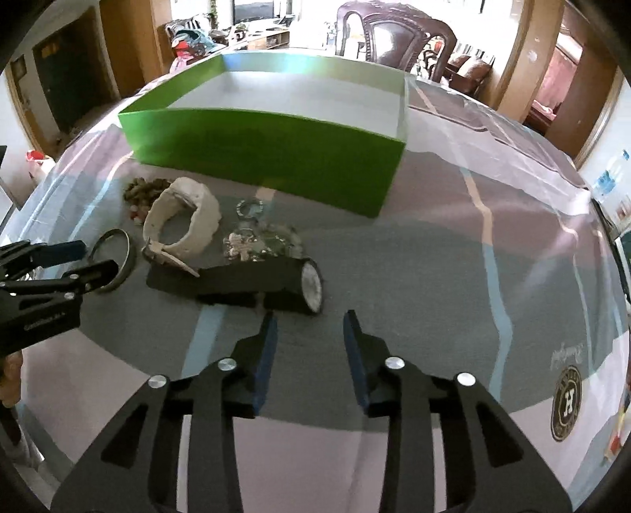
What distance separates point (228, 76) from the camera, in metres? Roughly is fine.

about 0.29 metres

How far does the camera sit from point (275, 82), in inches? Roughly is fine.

about 11 inches

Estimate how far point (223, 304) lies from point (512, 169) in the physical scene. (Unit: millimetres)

about 424 millimetres

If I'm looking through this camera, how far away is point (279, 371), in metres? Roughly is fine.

about 0.13 metres

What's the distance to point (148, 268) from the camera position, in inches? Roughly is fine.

about 6 inches

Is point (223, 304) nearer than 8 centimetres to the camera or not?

no

